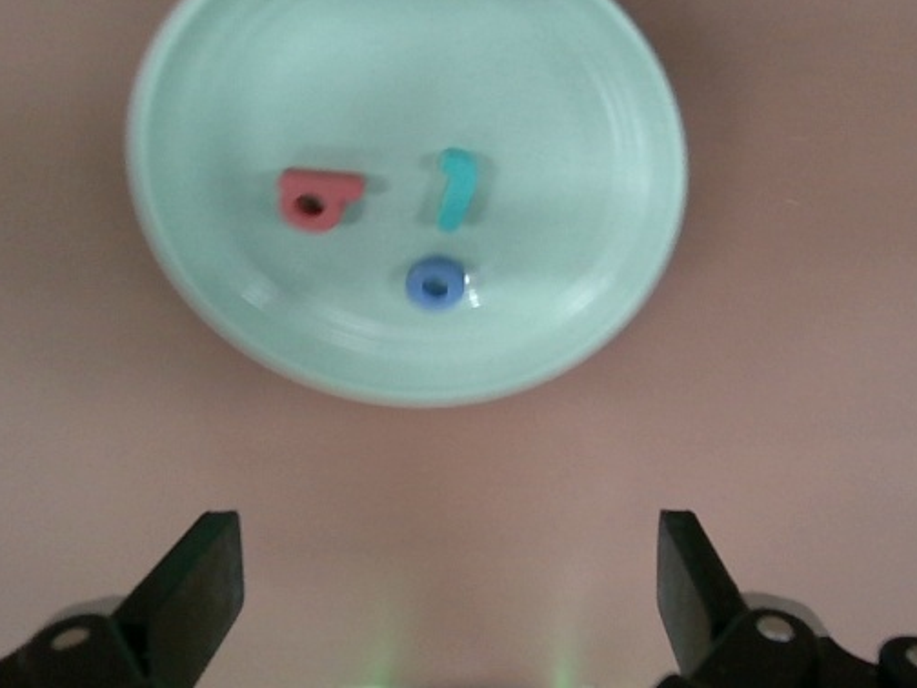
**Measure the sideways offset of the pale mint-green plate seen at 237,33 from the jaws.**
Left 0.078m.

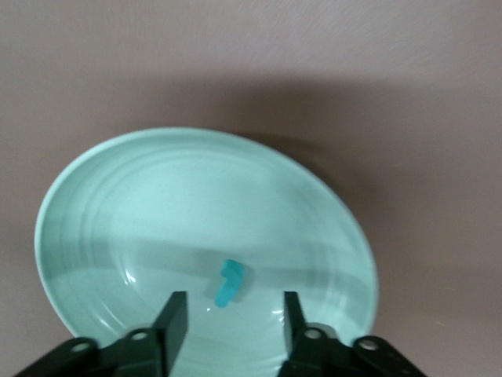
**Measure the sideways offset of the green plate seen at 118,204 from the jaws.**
Left 0.071m.

